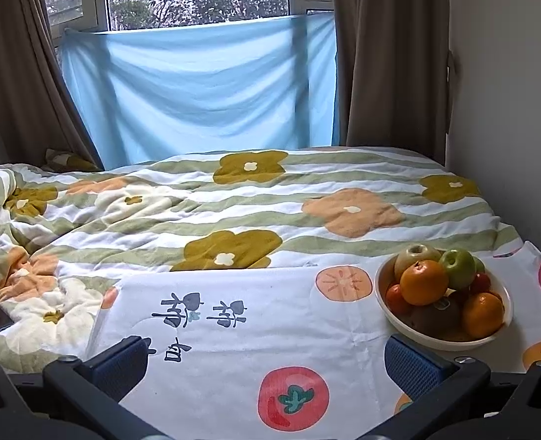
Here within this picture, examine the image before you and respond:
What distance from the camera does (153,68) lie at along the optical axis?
158.1 cm

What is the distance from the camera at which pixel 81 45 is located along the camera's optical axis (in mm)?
1469

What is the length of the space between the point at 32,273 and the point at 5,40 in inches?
47.72

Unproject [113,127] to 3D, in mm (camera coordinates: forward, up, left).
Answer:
(1685, 472, 774)

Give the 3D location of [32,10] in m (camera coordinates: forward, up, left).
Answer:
(1.206, 0.976, 1.050)

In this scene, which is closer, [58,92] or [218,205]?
[218,205]

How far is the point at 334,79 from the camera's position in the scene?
1.679 metres

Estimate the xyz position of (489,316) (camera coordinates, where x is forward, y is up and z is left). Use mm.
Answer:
(382, -111, -269)

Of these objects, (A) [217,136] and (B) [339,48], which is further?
(A) [217,136]

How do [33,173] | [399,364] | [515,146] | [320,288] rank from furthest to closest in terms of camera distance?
1. [33,173]
2. [515,146]
3. [320,288]
4. [399,364]

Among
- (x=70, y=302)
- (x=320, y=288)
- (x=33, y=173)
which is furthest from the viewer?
(x=33, y=173)

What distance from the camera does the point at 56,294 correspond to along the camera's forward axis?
2.705 ft

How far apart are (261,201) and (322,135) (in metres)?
0.799

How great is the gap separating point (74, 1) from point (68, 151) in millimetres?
772

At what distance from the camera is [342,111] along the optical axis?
1654 mm

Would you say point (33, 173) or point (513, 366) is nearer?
point (513, 366)

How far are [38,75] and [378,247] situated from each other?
1.630m

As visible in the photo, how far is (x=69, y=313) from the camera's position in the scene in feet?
2.462

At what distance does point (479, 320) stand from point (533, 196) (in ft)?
3.002

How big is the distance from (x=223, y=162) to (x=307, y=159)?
0.326 m

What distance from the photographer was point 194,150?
1.773m

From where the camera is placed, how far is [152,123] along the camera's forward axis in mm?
1699

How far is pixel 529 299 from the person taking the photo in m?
0.457
